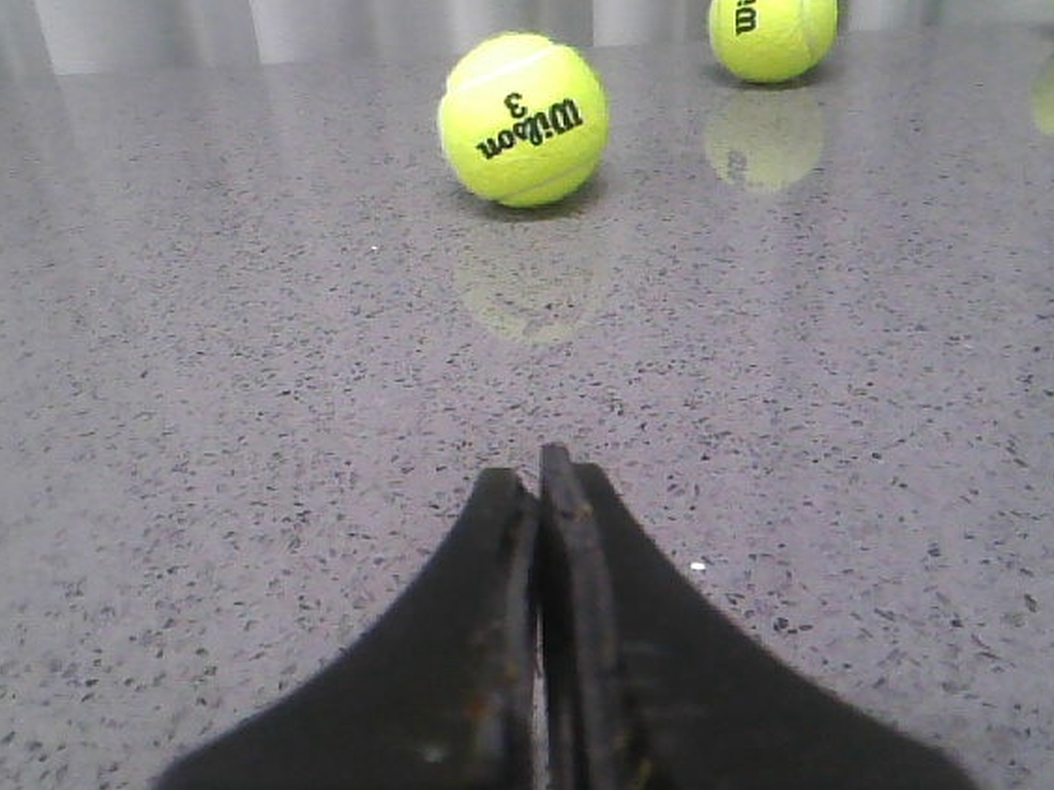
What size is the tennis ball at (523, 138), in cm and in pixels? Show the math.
True size ~ 6.6 cm
Edge pixels: (523, 34), (523, 206)
Size in pixels = 206 - 34 = 172 px
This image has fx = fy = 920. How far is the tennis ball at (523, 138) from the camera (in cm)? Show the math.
Depth = focal length * true size / size in pixels = 920 * 6.6 / 172 = 35.3 cm
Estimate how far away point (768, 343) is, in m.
0.272
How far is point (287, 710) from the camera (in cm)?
6.7
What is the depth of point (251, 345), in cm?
29.2
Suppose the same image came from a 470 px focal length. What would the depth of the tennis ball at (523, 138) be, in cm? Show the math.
Depth = focal length * true size / size in pixels = 470 * 6.6 / 172 = 18.0 cm
